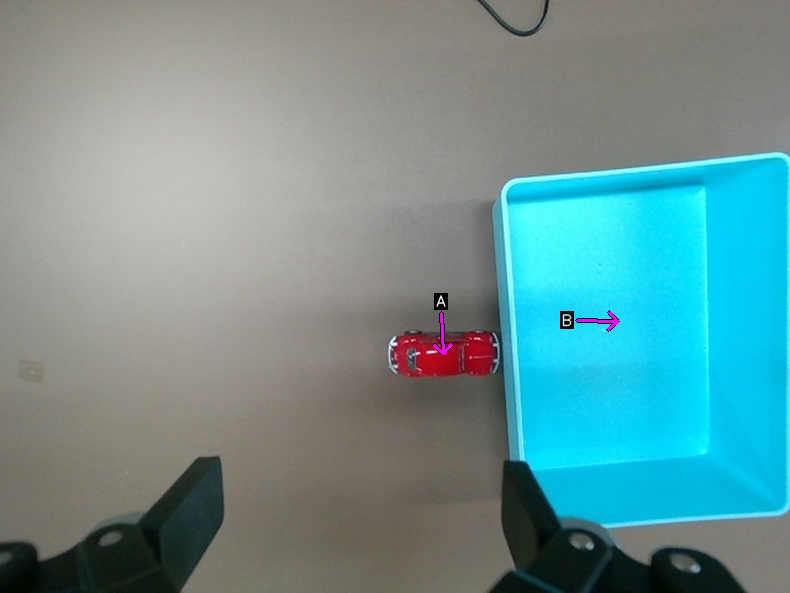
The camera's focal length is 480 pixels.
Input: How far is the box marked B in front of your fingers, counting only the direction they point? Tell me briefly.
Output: About 0.344 metres along the axis.
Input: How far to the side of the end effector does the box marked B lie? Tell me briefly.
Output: Best guess: 0.249 metres to the right.
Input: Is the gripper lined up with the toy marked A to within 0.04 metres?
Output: No
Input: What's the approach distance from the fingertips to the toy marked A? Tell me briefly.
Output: 0.298 metres from the fingertips.
